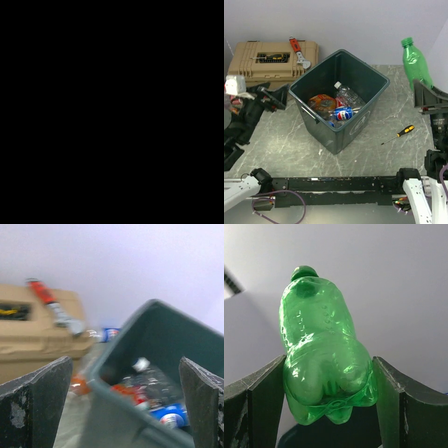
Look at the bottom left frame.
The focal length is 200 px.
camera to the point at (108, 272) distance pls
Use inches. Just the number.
27.3

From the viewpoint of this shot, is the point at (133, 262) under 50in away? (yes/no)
Yes.

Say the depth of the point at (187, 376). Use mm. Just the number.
122

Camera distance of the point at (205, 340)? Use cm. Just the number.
46.6

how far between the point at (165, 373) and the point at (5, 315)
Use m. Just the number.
0.421

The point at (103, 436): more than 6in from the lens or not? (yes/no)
Yes.

